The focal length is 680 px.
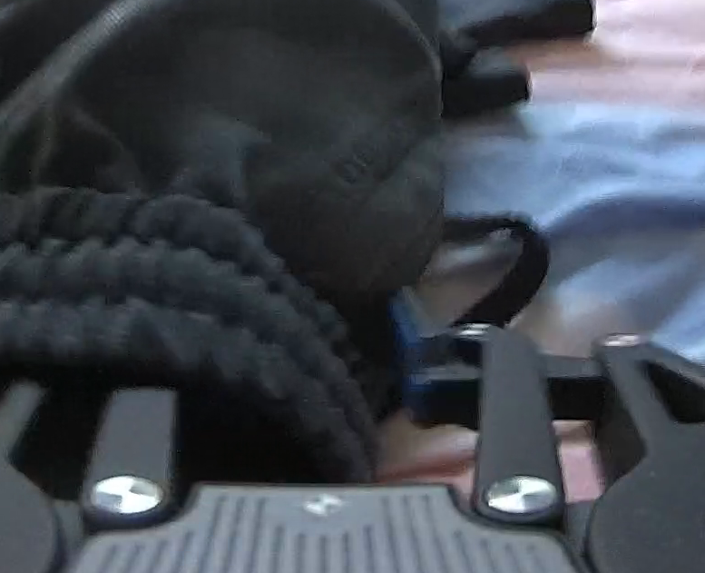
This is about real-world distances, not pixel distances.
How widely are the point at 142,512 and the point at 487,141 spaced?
251mm

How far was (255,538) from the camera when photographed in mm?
60

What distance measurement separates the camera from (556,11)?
0.377 meters

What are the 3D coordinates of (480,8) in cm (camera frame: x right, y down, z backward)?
(8.1, -16.9, -38.8)

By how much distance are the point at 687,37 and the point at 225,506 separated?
43.4 centimetres

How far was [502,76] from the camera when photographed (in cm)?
29.3

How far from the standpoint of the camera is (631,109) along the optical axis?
30.3cm

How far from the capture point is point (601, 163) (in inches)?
10.42

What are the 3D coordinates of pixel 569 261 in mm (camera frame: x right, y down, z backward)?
(73, -7, -220)

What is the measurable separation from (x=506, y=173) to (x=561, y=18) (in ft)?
0.588

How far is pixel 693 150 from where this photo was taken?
0.885ft

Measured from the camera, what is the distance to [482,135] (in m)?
0.286

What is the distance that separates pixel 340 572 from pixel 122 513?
0.021 meters

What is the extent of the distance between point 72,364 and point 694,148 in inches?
10.85

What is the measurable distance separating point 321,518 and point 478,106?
0.860ft

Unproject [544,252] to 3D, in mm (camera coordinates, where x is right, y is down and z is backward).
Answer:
(61, -9, -209)

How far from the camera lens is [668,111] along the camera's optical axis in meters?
0.302

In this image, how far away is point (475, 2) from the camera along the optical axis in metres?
0.393
